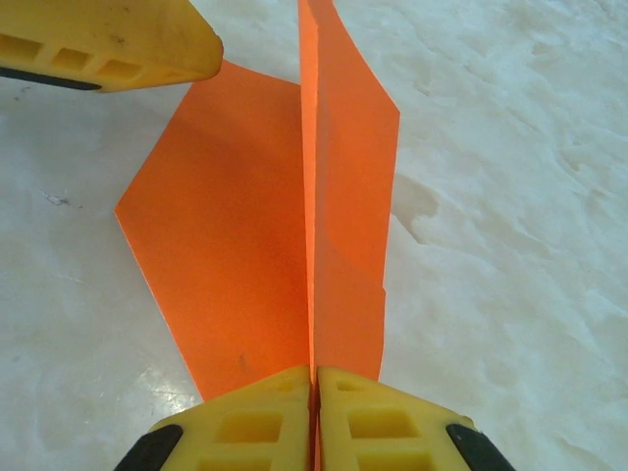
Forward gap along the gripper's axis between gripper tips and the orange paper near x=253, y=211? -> 2.7 inches.
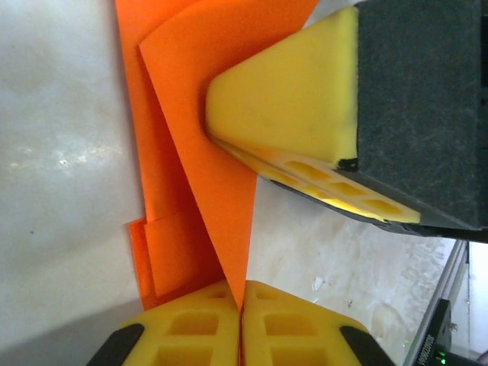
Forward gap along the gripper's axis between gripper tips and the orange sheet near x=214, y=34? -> 1.1 inches.
